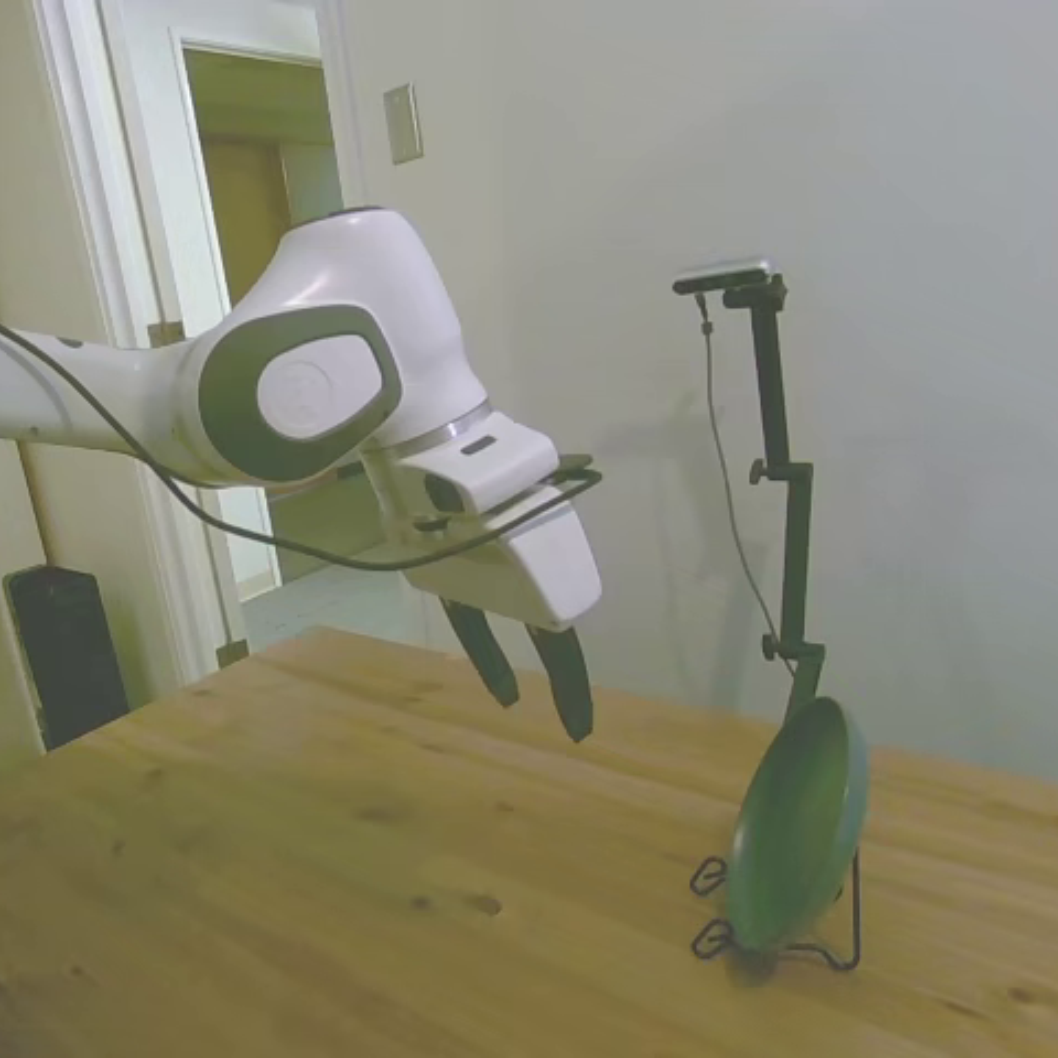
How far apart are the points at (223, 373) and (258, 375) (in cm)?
1.8
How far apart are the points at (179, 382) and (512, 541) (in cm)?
19.8
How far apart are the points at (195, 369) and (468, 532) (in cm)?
18.5
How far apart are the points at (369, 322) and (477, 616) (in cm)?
24.2
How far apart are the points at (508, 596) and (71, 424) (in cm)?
27.3
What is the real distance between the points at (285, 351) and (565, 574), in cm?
19.1
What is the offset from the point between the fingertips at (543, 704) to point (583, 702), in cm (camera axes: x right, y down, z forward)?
2.0, -1.1, -4.6
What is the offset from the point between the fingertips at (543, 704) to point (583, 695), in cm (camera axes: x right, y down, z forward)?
2.0, -1.5, -4.8
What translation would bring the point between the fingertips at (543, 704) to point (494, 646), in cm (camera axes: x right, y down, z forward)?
-3.2, -3.6, 2.5
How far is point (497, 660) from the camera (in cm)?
63.0
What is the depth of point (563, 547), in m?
0.48
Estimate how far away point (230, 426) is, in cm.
43.5
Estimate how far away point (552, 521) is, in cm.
47.8
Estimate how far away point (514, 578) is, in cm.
50.1
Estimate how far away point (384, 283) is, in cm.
47.7
